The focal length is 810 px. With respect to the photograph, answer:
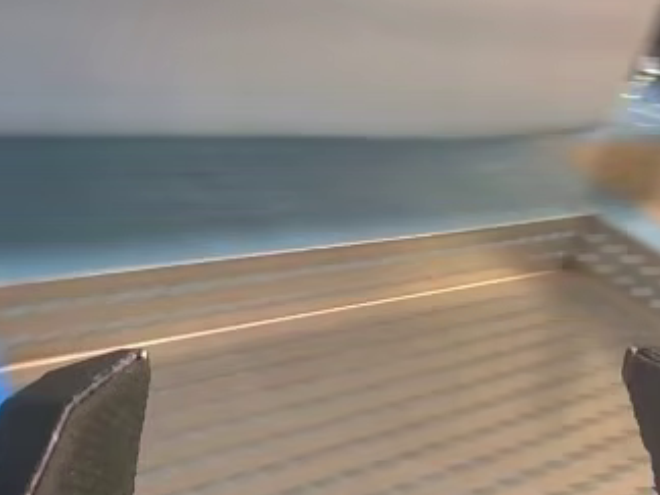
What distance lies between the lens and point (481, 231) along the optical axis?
48.9cm

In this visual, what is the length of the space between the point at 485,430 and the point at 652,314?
0.651ft

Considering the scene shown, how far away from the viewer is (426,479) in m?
0.320

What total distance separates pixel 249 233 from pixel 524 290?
17.4 cm

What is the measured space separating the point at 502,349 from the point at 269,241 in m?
0.147

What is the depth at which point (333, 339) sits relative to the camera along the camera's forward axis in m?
0.402

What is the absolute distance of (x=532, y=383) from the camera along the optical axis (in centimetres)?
40.4

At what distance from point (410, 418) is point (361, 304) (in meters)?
0.098

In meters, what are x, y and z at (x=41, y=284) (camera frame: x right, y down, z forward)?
(-0.123, 0.016, 0.336)

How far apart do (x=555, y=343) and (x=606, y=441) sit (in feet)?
0.275

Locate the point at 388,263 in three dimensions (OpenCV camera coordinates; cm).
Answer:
(3.2, 0.9, 44.9)

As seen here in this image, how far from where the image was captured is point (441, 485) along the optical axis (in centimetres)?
31.8

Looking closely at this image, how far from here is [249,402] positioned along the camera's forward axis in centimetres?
34.2

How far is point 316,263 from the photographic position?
419mm

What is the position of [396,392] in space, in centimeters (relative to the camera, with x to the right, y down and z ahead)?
(3.1, 6.8, 37.3)

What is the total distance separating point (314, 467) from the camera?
31.3 cm

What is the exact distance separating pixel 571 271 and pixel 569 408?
16.8 centimetres

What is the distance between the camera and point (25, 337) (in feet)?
1.099
